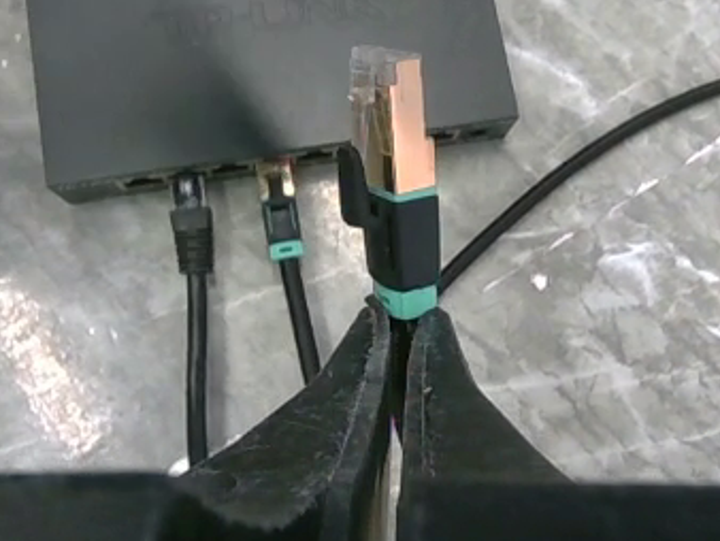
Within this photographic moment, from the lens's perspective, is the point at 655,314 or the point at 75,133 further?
the point at 655,314

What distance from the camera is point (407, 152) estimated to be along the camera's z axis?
129 millimetres

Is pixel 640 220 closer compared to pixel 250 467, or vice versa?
pixel 250 467

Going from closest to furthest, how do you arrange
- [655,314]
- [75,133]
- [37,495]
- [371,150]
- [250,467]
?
[37,495] < [250,467] < [371,150] < [75,133] < [655,314]

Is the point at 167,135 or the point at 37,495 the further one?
the point at 167,135

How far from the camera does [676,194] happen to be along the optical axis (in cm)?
31.1

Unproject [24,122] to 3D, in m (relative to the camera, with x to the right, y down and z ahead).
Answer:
(-0.118, -0.053, 0.305)

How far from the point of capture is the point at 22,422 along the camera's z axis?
0.955 ft

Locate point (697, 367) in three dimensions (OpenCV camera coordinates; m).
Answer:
(0.125, 0.036, 0.302)

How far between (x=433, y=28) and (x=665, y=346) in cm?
14.3

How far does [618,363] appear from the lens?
30.1 cm

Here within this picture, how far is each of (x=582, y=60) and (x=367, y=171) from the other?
0.211m

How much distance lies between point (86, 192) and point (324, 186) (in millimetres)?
81

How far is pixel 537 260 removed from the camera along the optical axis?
1.001 ft

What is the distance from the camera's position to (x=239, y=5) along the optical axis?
28.8 cm

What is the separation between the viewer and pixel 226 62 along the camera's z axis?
0.284 meters

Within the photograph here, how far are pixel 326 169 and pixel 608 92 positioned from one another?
113mm

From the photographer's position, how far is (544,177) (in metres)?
0.308

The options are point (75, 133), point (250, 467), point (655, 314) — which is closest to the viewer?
point (250, 467)

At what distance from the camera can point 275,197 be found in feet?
0.948

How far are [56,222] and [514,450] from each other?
0.819 feet

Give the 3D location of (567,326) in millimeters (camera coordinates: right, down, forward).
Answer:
(76, 20, 302)

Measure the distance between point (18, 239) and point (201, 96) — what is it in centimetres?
8.2
